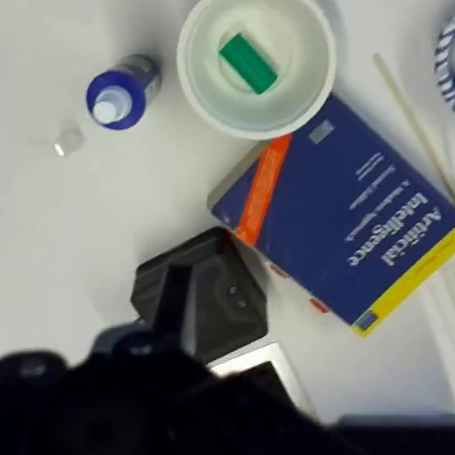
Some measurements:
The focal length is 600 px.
camera depth of the white bowl at (254, 6) = 61 centimetres.
width (the thick book) = 24 centimetres.
3D dist the thick book at (326, 202) to the white bowl at (254, 6) = 22 centimetres.
lens-to-bottle at (126, 86) distance = 51 centimetres.
